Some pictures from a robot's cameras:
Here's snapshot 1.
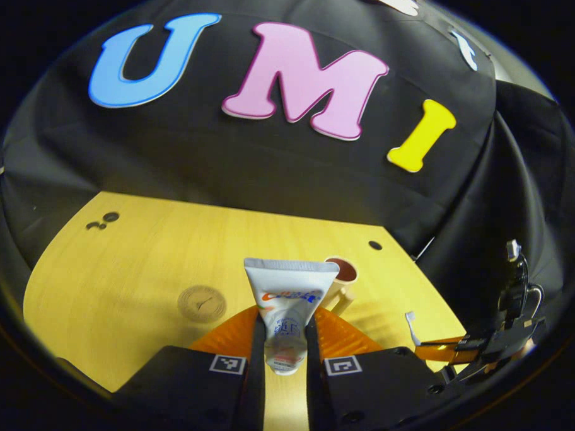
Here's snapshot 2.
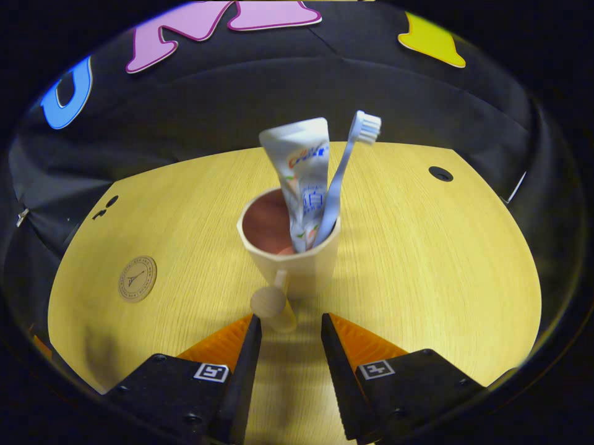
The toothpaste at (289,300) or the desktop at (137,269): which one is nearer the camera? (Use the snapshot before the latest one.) The toothpaste sits closer.
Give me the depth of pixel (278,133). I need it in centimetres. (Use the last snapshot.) Maybe 9.7 centimetres.
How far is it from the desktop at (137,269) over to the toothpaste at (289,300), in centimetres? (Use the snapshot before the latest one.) I get 39.0 centimetres.
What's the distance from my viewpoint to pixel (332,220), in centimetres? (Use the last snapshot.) Somewhere near 13.3 centimetres.
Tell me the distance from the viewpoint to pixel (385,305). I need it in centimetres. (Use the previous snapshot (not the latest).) 41.4 centimetres or so.
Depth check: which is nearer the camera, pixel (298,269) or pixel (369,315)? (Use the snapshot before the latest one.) The nearer one is pixel (298,269).
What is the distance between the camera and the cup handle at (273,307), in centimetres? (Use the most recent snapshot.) Roughly 9.4 centimetres from the viewpoint.
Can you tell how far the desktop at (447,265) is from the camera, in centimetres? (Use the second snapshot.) 18.4 centimetres, roughly.
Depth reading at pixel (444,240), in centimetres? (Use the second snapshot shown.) Roughly 20.8 centimetres.
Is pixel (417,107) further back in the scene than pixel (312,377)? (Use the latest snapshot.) Yes
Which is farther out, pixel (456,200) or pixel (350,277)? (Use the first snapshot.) My answer is pixel (456,200).
